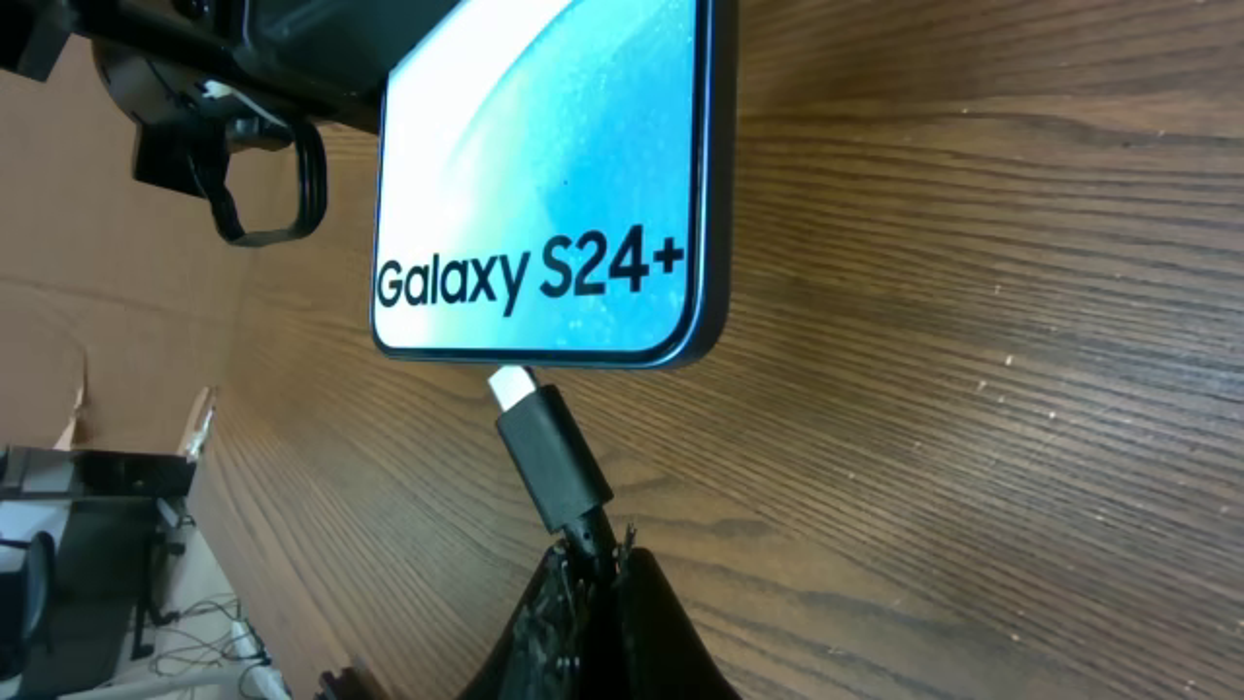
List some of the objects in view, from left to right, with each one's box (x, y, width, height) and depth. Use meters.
- black phone holder: [0, 0, 457, 247], 0.165 m
- blue smartphone: [371, 0, 366, 368], 0.090 m

